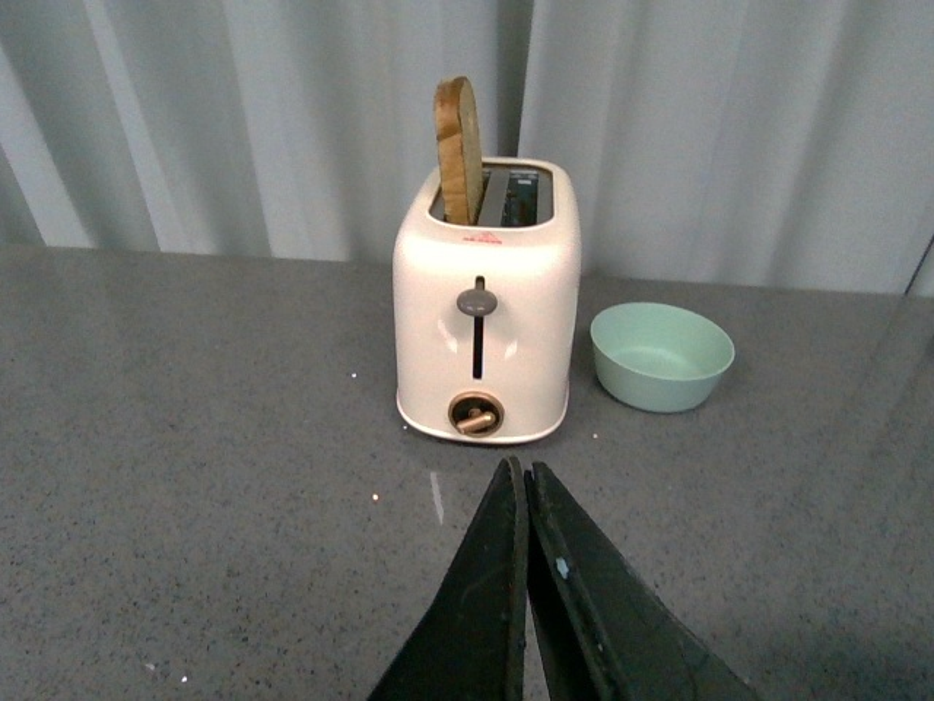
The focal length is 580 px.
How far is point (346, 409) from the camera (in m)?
0.48
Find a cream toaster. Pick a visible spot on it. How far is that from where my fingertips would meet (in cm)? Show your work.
Where the fingertips would meet: pixel (517, 481), depth ≈ 10.2 cm
Cream toaster: pixel (485, 292), depth ≈ 34.5 cm
Ahead = object depth - fingertip depth = 34.5 - 10.2 = 24.3 cm
Right of the fingertips ≈ 0.2 cm
Down from the fingertips ≈ -6.0 cm
Straight-line distance = √(ahead² + right² + down²) = √(24.3² + 0.2² + (-6.0)²) = 25.0 cm
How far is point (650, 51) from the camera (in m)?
0.56
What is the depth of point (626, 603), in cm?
6.6
